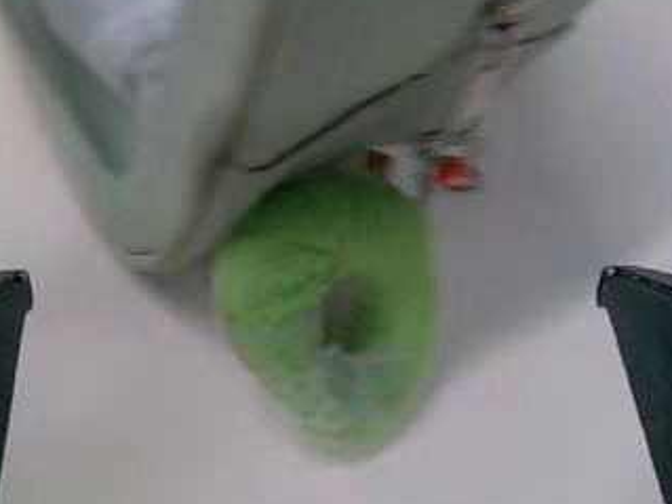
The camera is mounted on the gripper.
Question: What is the depth value of the spot at column 443, row 441? Reply in plain English.
Answer: Roughly 21.0cm from the viewpoint.

Question: What is the depth value of the green plush keychain at column 329, row 304? Reply in plain English.
Answer: Roughly 19.6cm from the viewpoint.

Question: What is the depth value of the spot at column 298, row 256? Reply in plain English.
Answer: Roughly 18.1cm from the viewpoint.

